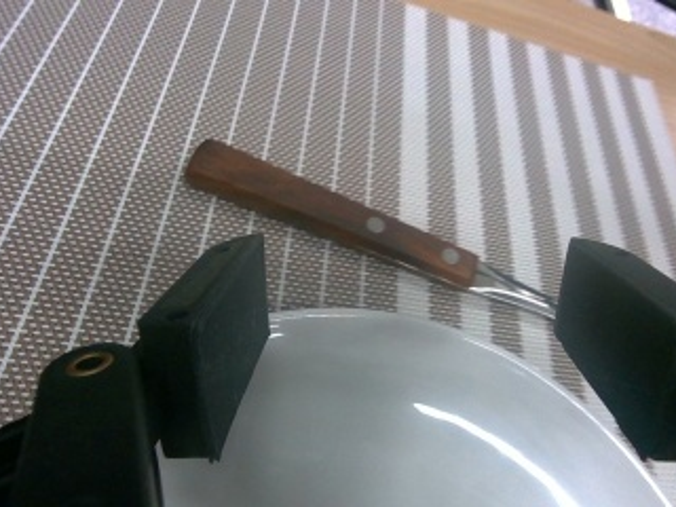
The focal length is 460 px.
Prompt: Out of the point at (49,389) and the point at (303,271), which one is the farther away? Answer in JSON.
Response: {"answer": "point at (303,271)"}

Prompt: how far away is the point at (96,231) from the camera in this shot
Give it in inches. Answer in JSON.
Response: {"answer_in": 5.5}

Prompt: Report the depth value at the point at (74,275). Give it in inches. Answer in JSON.
Response: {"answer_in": 5.2}

Prompt: If I'm looking through this camera, how far away is the point at (406,470) (inches)? Answer in JSON.
Response: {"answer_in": 4.8}

